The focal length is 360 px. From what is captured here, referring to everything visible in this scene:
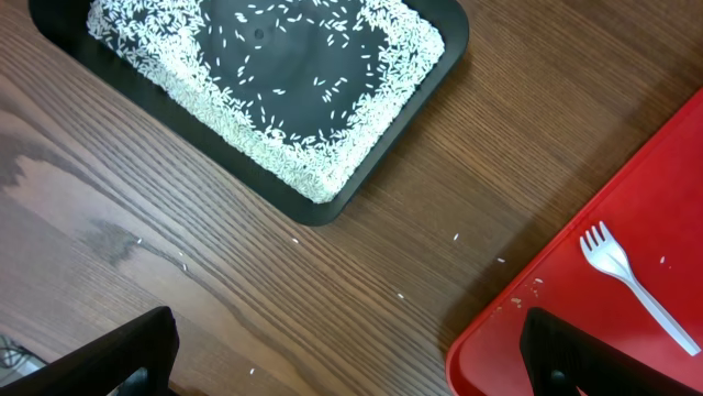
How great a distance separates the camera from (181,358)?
353 mm

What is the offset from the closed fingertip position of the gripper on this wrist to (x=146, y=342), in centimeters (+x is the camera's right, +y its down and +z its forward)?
(-4.7, 0.0, -1.3)

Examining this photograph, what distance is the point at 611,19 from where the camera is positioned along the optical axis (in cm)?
25.8

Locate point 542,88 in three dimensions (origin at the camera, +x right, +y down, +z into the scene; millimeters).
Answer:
(146, -85, 272)

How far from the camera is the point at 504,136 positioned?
28.3 cm

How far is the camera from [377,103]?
11.05 inches

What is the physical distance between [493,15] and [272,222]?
0.24m

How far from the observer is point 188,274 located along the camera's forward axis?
0.33m

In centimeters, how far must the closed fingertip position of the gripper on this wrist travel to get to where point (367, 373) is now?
28.0

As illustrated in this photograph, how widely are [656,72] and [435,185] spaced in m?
0.18

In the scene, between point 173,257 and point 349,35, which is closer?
point 349,35

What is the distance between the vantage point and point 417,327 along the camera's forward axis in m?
0.33

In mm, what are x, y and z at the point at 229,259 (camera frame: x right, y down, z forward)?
(-112, 55, 325)

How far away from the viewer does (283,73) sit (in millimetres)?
281

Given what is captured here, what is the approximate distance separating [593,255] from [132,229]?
404mm

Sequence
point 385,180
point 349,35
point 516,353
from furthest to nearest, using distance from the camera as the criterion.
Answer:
1. point 516,353
2. point 385,180
3. point 349,35

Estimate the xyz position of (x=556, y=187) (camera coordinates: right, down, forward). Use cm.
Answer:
(16.6, -0.9, 28.8)

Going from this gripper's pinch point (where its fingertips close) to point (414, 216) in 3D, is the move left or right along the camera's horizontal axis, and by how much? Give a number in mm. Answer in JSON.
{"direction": "right", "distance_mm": 54}

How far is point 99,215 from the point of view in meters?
0.33

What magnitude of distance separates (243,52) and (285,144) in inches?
3.09

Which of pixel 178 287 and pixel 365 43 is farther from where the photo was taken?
pixel 178 287

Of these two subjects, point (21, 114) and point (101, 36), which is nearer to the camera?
point (101, 36)

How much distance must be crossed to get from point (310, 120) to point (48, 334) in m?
0.35

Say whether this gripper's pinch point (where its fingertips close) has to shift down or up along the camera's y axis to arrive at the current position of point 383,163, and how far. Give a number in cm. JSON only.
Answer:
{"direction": "up", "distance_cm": 6.3}

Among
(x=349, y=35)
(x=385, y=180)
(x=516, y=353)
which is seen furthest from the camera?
(x=516, y=353)

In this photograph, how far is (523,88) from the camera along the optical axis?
274 mm

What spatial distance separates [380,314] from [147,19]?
31.4 centimetres
